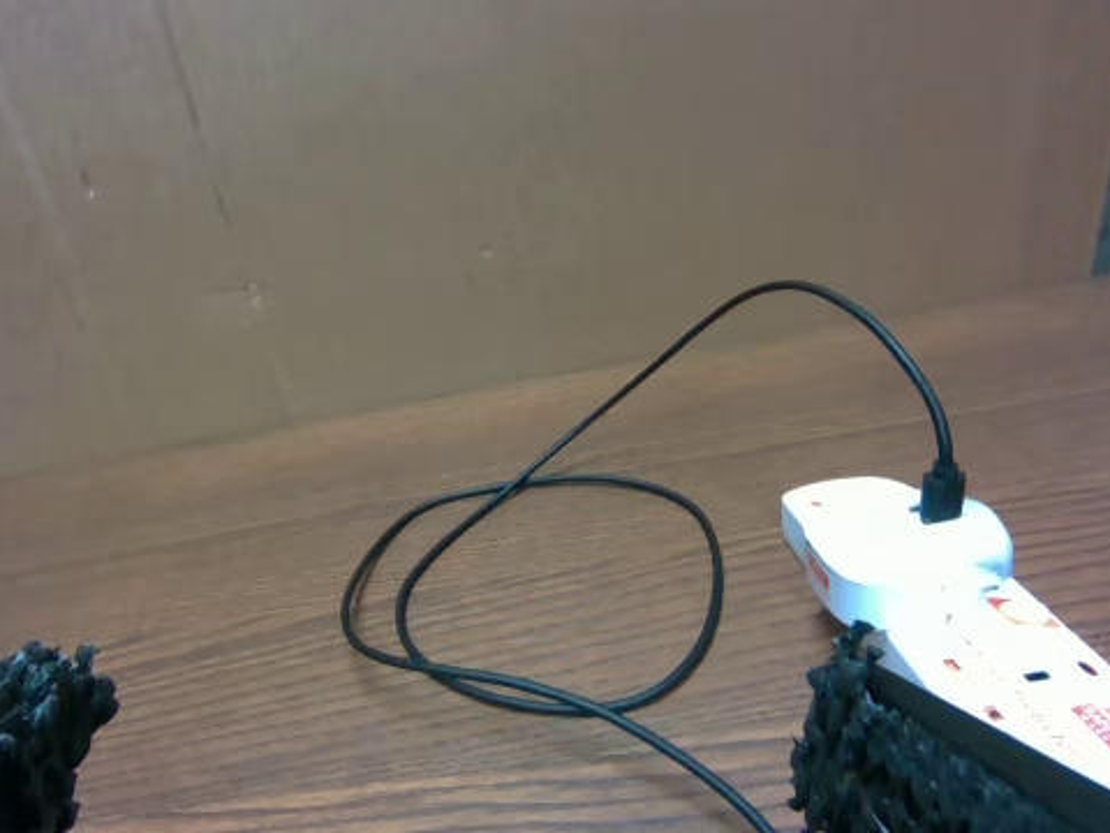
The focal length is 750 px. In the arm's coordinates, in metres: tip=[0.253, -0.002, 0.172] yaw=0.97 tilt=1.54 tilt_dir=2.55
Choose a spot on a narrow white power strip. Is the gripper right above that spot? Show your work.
Narrow white power strip: pixel (905, 575)
Spot straight below the gripper: below the image
Error right in the image ≈ 0.143 m
Error up in the image ≈ 0.155 m
Image right, in the arm's axes = (cos(yaw), sin(yaw)) = (cos(0.97), sin(0.97)) = (0.565, 0.825)
Image up, in the arm's axes = (-sin(yaw), cos(yaw)) = (-0.825, 0.565)
Move = error right × image right + error up × image up = 0.143 × (0.565, 0.825) + 0.155 × (-0.825, 0.565) = (-0.047, 0.206) m
New position = tip + move = (0.253, -0.002) + (-0.047, 0.206) = (0.206, 0.204) m
Distance to move = √((-0.047)² + 0.206²) = 0.211 m
Lined up (within 0.02 m)? 0.211 ≥ 0.02, so no
